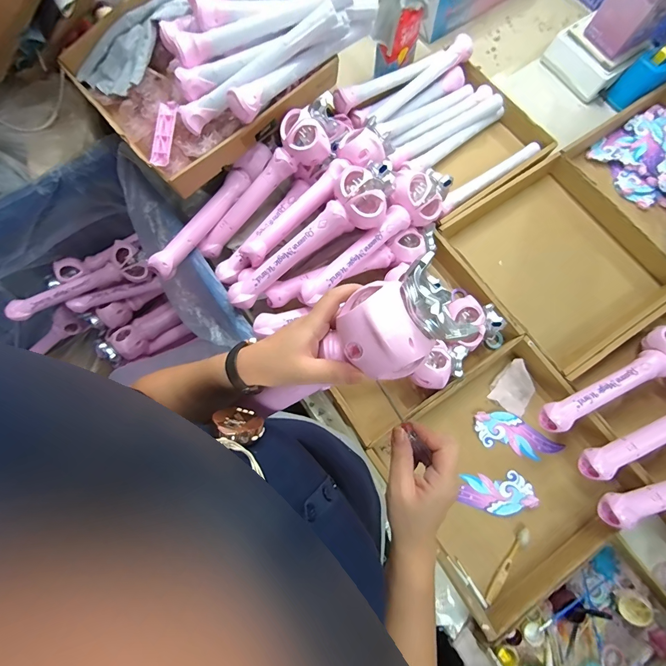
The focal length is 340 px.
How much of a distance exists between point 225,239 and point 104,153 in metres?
0.334

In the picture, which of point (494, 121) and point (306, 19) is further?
point (494, 121)

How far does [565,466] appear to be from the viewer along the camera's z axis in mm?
646

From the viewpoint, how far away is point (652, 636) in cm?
57.9

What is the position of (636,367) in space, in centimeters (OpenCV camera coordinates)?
(55.1, 6.2, 62.5)

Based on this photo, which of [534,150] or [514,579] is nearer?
[514,579]

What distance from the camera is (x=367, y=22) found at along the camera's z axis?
0.606 m

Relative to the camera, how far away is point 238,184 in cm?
68.4

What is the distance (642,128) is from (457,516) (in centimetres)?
96.8

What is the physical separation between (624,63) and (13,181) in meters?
1.384

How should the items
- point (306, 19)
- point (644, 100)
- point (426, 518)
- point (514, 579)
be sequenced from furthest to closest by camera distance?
point (644, 100)
point (514, 579)
point (306, 19)
point (426, 518)

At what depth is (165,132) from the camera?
59.8cm

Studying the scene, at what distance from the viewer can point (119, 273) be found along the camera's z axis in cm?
89.8

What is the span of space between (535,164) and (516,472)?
2.121 ft

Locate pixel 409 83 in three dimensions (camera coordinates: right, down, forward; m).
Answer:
(0.178, -0.578, 0.798)

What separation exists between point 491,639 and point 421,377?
1.377ft

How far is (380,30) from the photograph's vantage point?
75.3 centimetres

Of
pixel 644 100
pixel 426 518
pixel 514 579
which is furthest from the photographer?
pixel 644 100

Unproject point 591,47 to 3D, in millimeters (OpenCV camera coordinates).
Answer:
(607, -669, 806)

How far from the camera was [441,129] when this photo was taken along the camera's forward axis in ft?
2.621

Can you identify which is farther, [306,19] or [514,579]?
[514,579]

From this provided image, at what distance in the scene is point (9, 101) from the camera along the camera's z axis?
679 mm

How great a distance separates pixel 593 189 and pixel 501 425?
53.4cm
